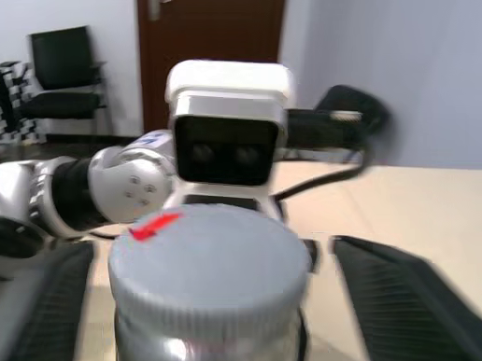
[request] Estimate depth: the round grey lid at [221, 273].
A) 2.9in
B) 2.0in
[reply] A
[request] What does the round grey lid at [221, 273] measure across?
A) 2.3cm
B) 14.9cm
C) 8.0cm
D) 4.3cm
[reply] D
